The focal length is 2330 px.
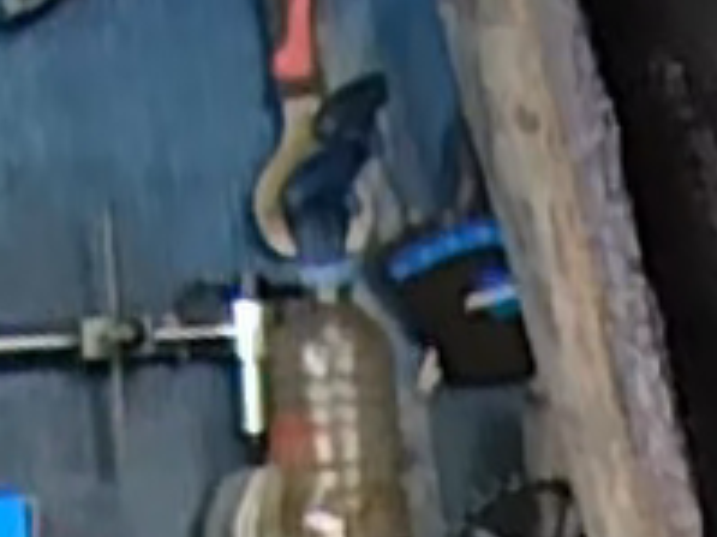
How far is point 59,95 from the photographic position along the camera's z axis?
1.385 metres

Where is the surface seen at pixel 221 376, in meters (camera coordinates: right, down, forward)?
(-0.083, 0.065, 1.413)

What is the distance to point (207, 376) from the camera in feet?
4.622

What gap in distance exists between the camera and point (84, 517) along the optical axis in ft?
4.520

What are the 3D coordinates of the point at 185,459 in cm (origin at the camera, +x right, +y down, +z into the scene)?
(-10.4, 11.4, 139.8)

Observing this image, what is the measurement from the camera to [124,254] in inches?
54.85

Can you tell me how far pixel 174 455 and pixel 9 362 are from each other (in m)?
0.114

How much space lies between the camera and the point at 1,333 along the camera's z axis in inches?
54.29

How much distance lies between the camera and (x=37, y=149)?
138.5 cm

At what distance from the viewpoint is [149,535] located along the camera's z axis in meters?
1.388

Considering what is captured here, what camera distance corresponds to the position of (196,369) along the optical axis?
140.7 centimetres

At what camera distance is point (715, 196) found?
0.865 feet

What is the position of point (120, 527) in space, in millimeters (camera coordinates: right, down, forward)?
(-141, 154, 1382)
